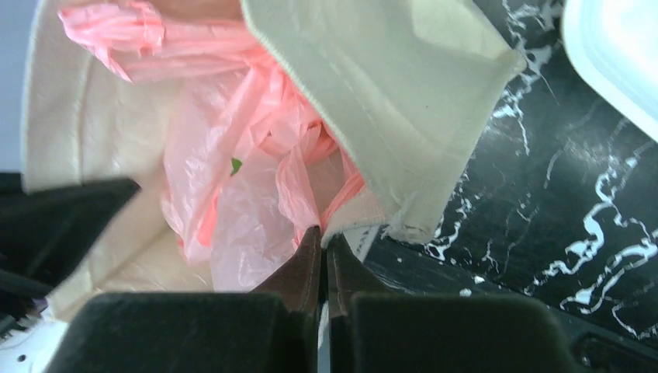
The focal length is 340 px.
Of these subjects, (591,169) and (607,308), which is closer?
(591,169)

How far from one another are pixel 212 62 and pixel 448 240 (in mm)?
321

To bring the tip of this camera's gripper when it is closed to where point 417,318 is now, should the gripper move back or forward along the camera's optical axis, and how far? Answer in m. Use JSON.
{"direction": "back", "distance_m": 0.118}

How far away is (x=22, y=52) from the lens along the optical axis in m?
0.498

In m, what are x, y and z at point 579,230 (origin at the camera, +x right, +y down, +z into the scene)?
(0.249, 0.040, 0.332)

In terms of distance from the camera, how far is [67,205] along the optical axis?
19.8cm

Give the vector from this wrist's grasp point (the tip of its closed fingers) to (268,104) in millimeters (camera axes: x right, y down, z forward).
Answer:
(-36, -72, 60)

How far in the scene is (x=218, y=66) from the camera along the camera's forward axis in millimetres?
197

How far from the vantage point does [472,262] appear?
397 millimetres

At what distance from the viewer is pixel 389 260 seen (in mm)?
450

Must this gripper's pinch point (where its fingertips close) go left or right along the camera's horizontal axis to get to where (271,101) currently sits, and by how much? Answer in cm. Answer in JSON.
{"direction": "left", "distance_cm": 3.4}

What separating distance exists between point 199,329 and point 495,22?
338 mm

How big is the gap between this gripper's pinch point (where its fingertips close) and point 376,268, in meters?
0.334

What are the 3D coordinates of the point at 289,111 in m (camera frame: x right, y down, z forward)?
(-0.024, -0.047, 0.201)

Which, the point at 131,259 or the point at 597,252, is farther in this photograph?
the point at 597,252

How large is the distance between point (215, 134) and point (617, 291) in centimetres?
41.3

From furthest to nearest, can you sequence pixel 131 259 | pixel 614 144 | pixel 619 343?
1. pixel 619 343
2. pixel 614 144
3. pixel 131 259

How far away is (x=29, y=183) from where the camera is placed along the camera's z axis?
0.187 metres

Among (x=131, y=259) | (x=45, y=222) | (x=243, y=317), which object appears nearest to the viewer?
(x=243, y=317)

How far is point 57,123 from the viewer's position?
187mm

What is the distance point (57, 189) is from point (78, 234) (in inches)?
1.28

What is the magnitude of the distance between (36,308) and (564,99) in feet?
1.363

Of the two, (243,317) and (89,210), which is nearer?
(243,317)

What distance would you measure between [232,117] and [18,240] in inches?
5.38

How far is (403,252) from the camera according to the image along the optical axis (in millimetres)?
435

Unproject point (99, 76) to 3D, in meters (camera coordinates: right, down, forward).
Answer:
(-0.132, -0.065, 0.191)

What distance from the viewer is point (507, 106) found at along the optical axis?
31.1cm
